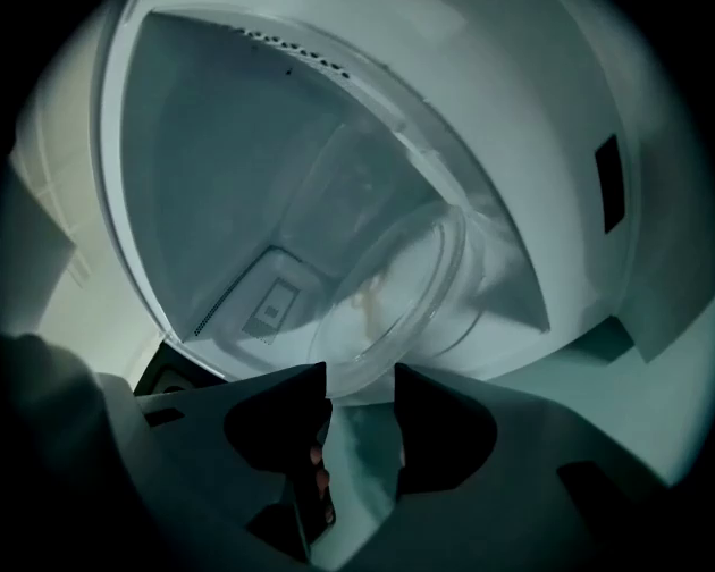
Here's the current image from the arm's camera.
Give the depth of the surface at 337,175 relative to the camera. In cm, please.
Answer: roughly 23.5 cm
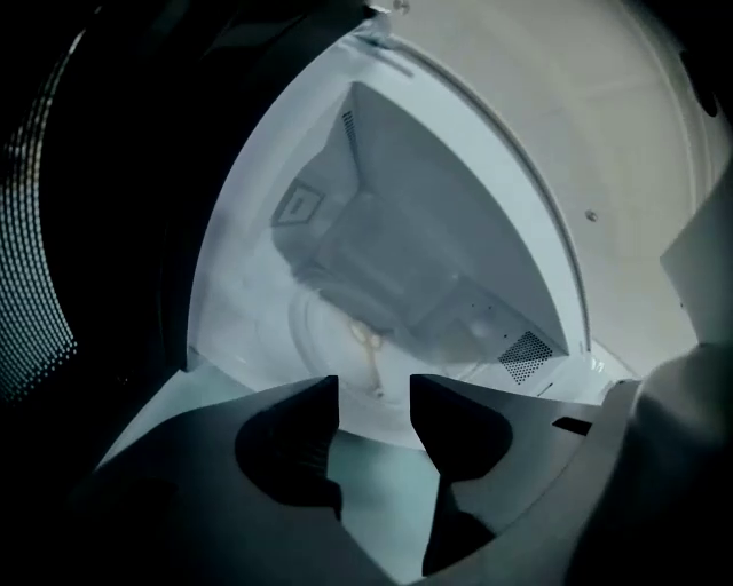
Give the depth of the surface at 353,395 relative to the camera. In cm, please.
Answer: roughly 15.2 cm
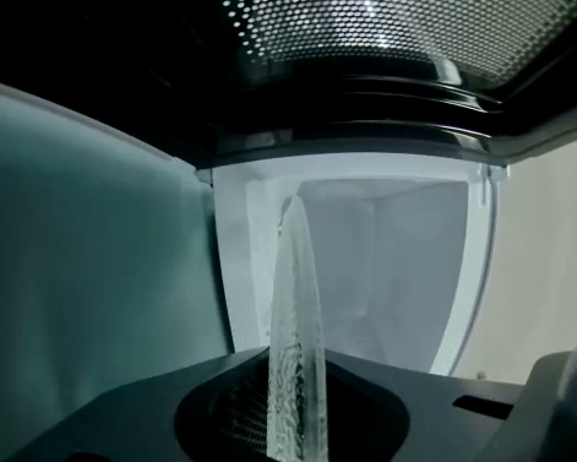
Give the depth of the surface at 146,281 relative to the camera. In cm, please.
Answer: roughly 9.3 cm
